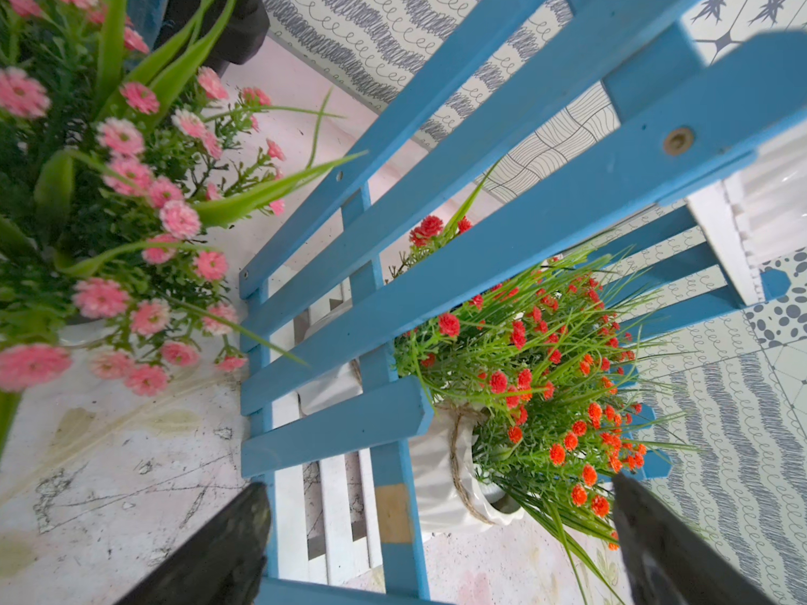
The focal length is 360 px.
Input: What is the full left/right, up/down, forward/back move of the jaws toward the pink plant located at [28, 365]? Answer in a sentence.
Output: Measured from the fingertips in the gripper frame, the pink plant located at [28, 365] lies 8.2 cm left, 4.5 cm up and 0.4 cm back.
